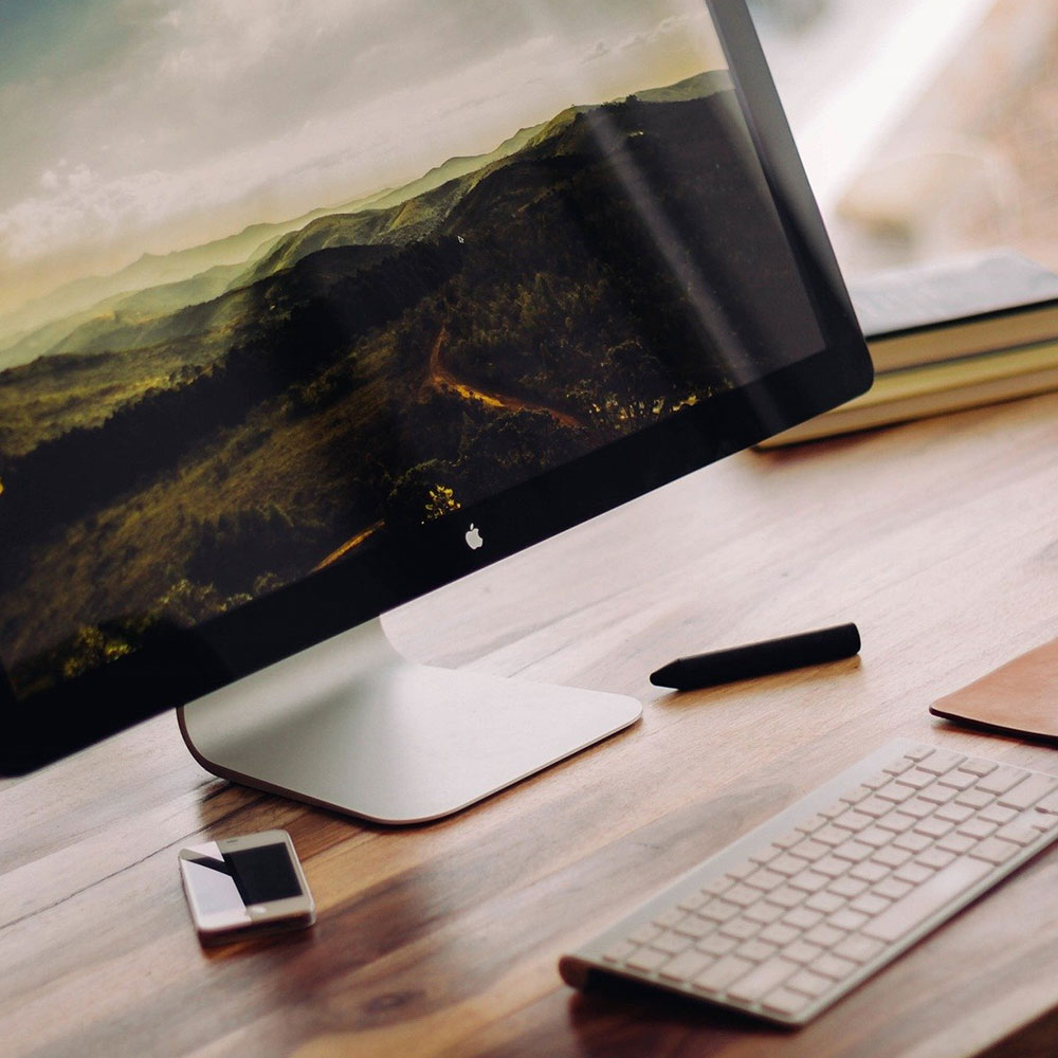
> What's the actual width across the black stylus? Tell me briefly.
From the image, the width of the black stylus is estimated at 1.9 cm.
